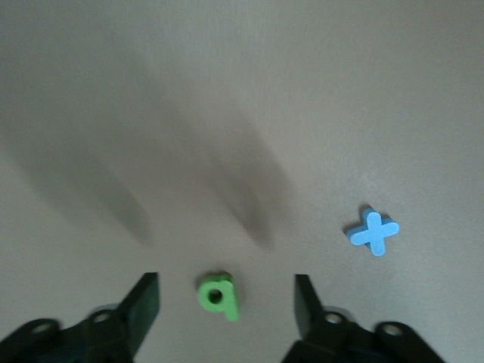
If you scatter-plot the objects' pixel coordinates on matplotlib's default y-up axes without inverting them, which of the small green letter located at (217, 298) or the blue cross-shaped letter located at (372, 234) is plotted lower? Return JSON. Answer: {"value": "the blue cross-shaped letter"}
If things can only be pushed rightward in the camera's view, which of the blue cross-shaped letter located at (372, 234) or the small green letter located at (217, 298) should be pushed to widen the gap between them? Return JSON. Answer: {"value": "the blue cross-shaped letter"}
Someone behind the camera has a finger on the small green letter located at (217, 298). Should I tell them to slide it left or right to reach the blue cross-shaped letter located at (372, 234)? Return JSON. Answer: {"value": "right"}
